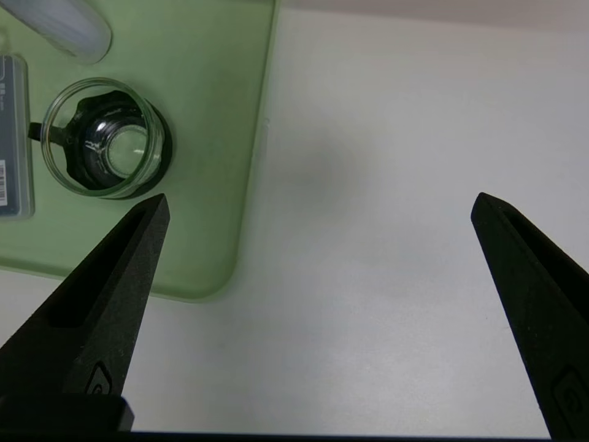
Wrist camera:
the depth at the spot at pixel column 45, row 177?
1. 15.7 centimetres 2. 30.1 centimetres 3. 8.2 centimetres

2

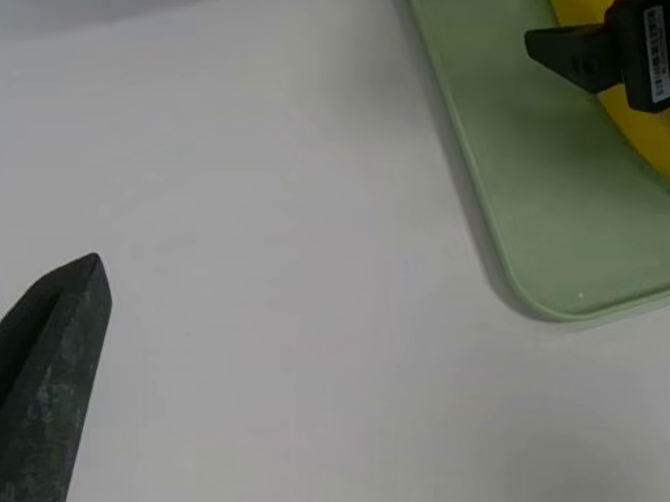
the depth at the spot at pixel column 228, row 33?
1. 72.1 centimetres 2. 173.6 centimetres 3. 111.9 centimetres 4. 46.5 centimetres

4

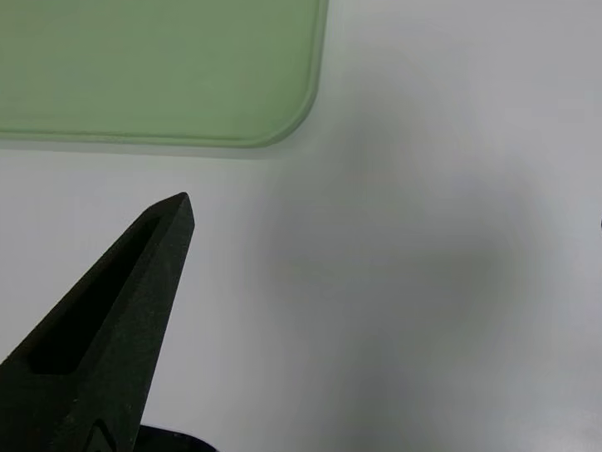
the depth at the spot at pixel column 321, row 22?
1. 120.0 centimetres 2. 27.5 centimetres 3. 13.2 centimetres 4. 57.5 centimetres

2

